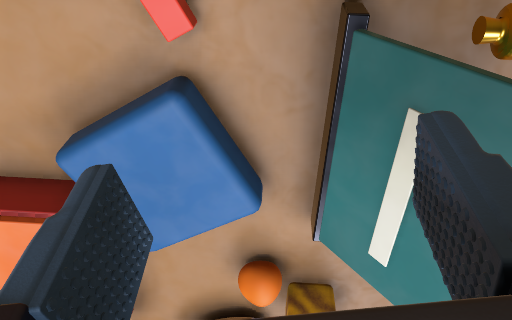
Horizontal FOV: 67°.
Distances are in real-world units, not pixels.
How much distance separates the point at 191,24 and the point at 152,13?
0.101ft

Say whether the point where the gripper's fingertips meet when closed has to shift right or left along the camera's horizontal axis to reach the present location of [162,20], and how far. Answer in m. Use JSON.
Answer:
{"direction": "left", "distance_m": 0.077}

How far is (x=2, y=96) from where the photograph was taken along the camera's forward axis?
0.381 meters

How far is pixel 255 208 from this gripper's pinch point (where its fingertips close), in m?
0.255

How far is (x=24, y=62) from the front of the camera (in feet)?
1.178

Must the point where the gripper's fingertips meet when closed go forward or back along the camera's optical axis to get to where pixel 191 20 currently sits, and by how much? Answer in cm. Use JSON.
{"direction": "forward", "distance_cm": 17.9}

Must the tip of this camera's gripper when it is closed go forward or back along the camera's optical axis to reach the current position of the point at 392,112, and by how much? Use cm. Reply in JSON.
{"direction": "forward", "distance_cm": 14.9}

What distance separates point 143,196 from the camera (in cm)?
37.9

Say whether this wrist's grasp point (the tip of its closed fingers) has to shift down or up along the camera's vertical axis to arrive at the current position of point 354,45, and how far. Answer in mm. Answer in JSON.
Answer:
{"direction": "up", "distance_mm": 93}

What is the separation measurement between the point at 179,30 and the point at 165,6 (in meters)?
0.020

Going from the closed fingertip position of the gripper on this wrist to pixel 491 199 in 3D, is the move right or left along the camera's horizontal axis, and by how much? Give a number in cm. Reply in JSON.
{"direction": "right", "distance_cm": 4.6}

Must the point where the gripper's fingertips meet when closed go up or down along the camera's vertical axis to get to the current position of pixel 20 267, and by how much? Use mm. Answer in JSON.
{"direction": "down", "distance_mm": 18}

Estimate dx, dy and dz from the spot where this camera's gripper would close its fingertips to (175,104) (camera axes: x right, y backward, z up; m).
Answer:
(-0.070, -0.189, 0.054)

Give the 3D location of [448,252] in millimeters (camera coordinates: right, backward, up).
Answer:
(50, -101, -24)

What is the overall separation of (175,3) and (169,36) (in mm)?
27

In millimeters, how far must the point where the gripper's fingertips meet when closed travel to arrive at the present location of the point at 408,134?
177

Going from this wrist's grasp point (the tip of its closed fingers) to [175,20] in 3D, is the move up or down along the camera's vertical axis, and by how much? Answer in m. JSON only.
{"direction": "up", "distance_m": 0.118}

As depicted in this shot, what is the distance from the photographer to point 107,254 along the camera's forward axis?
0.380 ft

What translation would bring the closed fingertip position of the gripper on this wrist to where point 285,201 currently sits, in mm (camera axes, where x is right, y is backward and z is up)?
(29, -307, -39)

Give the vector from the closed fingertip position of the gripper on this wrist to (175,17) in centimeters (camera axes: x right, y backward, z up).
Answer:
(-6.7, -17.4, 11.9)
